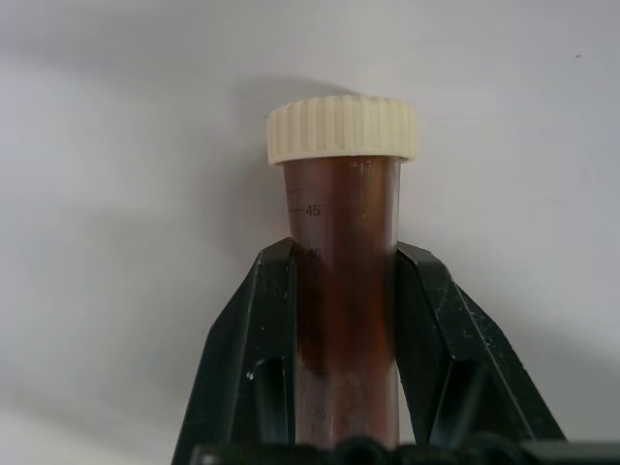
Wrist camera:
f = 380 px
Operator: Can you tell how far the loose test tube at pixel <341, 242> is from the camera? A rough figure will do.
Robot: About 8 cm.
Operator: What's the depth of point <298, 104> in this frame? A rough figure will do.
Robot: About 7 cm.
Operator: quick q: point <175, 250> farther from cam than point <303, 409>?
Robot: Yes.
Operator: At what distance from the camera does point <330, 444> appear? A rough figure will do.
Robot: About 8 cm.
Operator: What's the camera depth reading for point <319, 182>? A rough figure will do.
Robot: About 8 cm.
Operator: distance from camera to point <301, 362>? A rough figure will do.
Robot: About 9 cm.
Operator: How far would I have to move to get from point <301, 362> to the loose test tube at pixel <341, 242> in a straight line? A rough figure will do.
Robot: About 3 cm.
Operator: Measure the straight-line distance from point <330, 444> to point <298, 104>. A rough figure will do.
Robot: About 7 cm.
